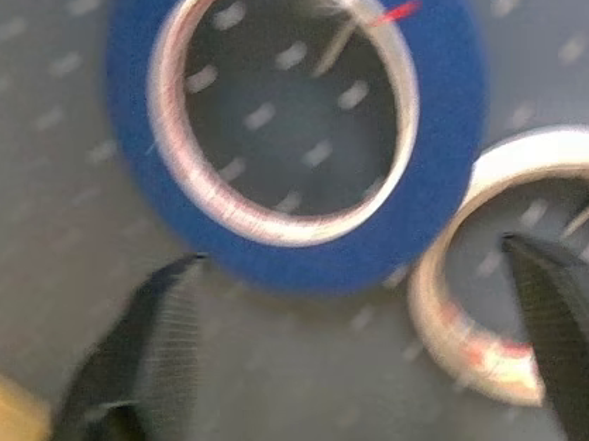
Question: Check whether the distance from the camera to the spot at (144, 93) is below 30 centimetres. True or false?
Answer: True

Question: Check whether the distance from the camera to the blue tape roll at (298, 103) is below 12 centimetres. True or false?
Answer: False

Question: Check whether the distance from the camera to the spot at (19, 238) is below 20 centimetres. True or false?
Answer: False

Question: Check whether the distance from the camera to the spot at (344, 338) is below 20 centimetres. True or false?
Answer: False

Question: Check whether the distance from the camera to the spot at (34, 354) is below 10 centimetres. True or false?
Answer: False

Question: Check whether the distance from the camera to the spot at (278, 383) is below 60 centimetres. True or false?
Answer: True

